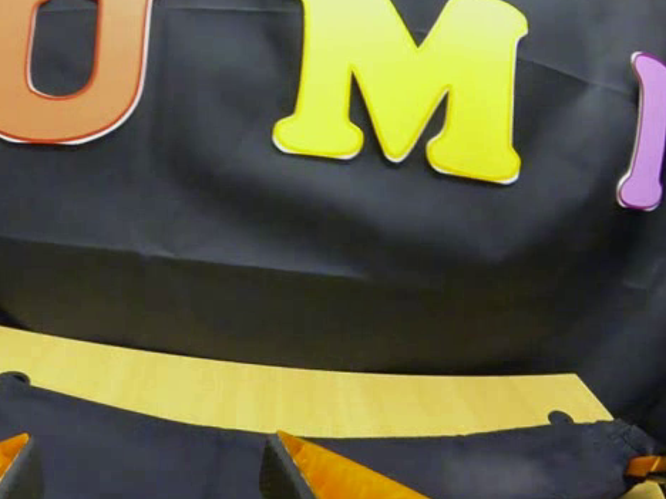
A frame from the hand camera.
What's the depth of the spot at <505, 41> in this frame, in cm? Answer: 56.1
Could you estimate how far the spot at <291, 307> is from the camera, in cm? Answer: 62.9
What's the depth of the spot at <87, 83> in this frame, in cm? Answer: 49.4
Which one's further back, the spot at <181, 70> or the spot at <397, 191>? Answer: spot at <397, 191>
Answer this for the image: the spot at <231, 341> closer to the camera than the spot at <329, 101>? Write 1 for yes and 0 for no. Answer: 0
How much is the distance from the spot at <87, 83> to the spot at <505, 41>, in cm? Answer: 58.5
